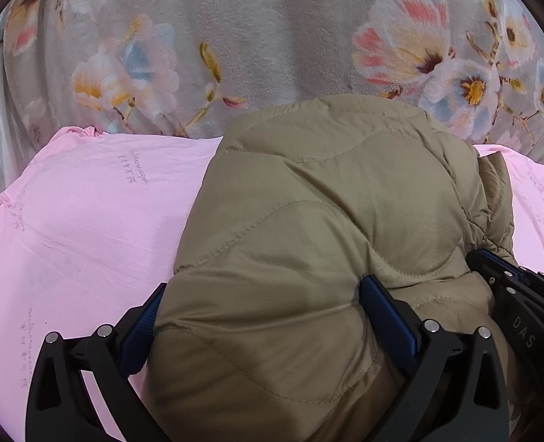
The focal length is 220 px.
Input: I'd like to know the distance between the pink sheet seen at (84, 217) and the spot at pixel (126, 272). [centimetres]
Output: 10.4 cm
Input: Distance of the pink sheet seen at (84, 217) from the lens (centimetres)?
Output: 18.9 cm
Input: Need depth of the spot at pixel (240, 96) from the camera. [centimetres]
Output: 30.8 cm
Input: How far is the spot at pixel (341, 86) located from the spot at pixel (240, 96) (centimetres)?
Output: 15.8 cm
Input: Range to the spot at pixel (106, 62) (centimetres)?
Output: 23.3 cm
